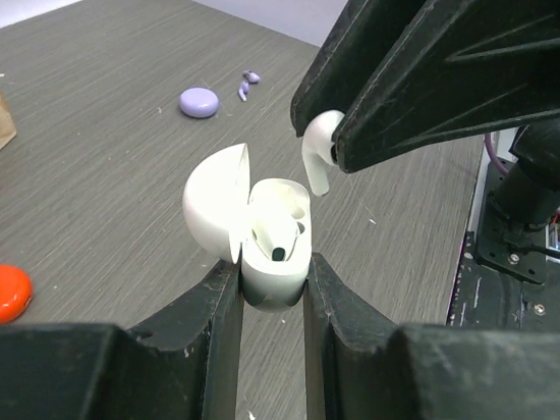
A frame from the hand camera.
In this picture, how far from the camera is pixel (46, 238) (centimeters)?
34.9 cm
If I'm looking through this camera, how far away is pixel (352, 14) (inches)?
4.4 in
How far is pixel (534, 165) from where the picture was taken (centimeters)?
39.6 cm
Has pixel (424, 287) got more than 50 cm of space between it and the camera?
nope
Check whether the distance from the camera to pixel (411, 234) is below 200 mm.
nope
